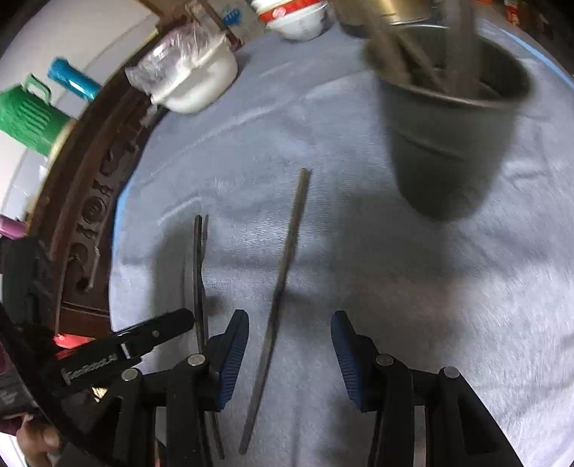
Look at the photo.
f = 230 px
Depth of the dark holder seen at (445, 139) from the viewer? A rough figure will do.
I'd say 3 in.

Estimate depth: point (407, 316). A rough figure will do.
5 in from the camera.

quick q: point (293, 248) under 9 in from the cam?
yes

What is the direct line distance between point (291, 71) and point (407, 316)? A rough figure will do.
My estimate is 13 in.

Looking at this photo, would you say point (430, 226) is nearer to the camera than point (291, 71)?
yes

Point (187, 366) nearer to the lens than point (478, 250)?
yes

